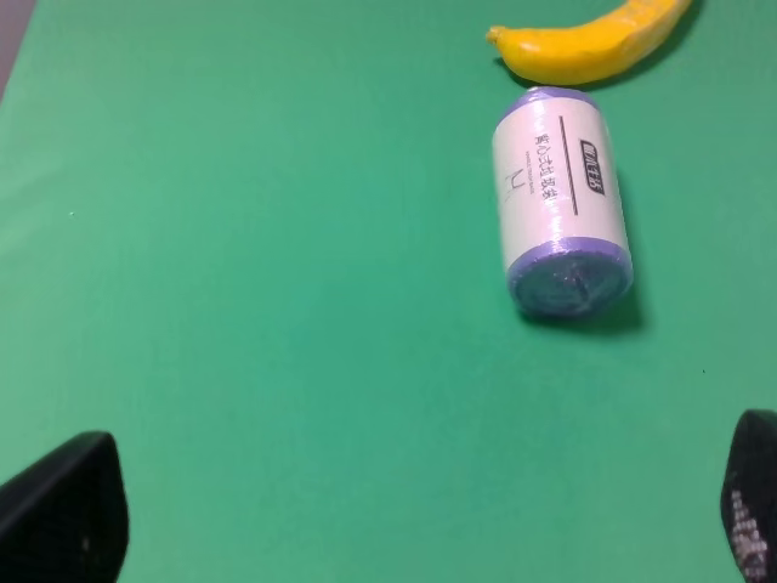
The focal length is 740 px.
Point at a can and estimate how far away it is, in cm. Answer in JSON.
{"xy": [561, 207], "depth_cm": 36.7}
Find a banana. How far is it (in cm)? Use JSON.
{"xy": [594, 34], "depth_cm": 47.9}
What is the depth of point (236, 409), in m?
0.384
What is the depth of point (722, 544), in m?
0.342
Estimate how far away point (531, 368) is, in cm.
39.1
